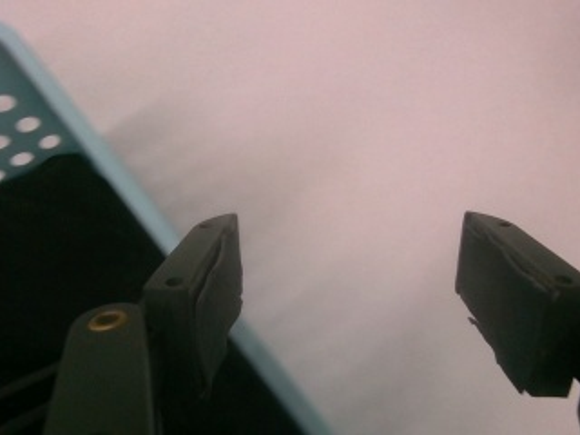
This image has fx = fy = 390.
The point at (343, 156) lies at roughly 22.6 centimetres from the camera.
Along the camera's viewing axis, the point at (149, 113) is 22.9 centimetres out.
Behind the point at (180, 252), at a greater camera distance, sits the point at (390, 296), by 12.2 centimetres.
